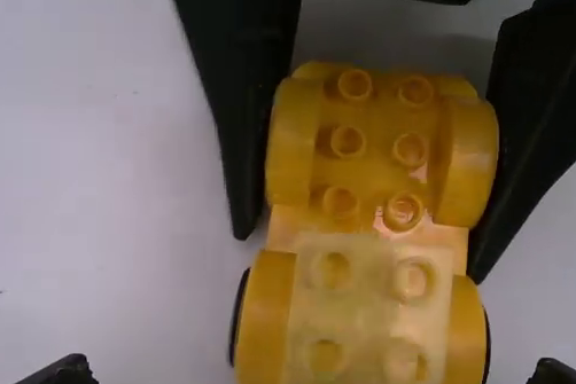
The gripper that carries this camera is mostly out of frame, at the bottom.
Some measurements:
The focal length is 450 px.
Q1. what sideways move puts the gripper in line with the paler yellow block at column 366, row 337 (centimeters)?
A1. right 1.2 centimeters

